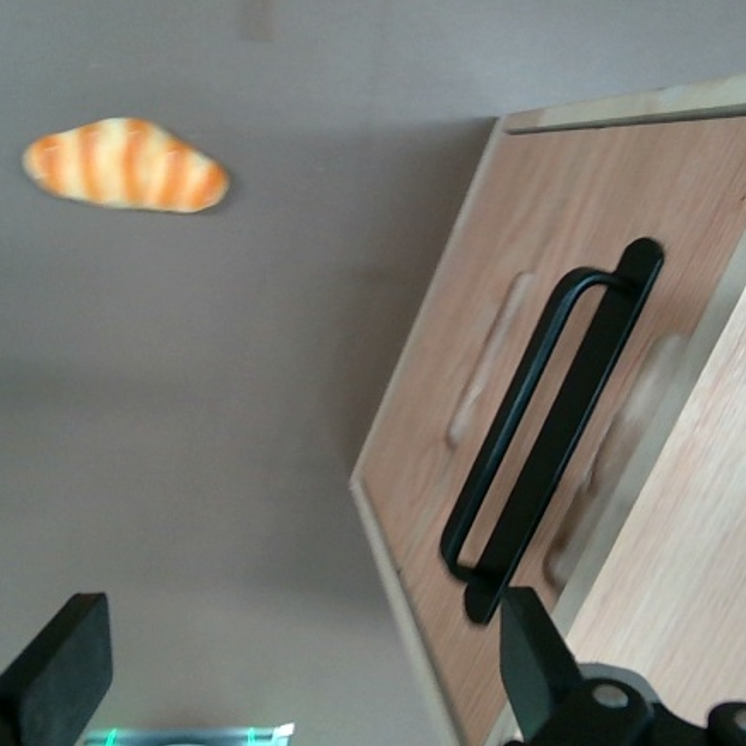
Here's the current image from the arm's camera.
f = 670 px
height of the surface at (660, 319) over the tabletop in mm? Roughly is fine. ~283 mm
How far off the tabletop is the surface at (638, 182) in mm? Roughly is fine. ~224 mm
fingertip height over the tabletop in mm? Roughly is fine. ~389 mm
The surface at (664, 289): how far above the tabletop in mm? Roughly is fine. ~277 mm
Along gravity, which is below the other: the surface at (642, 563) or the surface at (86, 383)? The surface at (86, 383)
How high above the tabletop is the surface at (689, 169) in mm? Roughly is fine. ~257 mm
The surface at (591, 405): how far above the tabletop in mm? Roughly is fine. ~272 mm
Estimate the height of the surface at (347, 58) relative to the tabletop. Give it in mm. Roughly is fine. ~0 mm
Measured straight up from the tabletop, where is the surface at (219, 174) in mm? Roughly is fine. ~18 mm
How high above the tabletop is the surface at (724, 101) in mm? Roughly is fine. ~261 mm
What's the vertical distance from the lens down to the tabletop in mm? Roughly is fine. ~529 mm
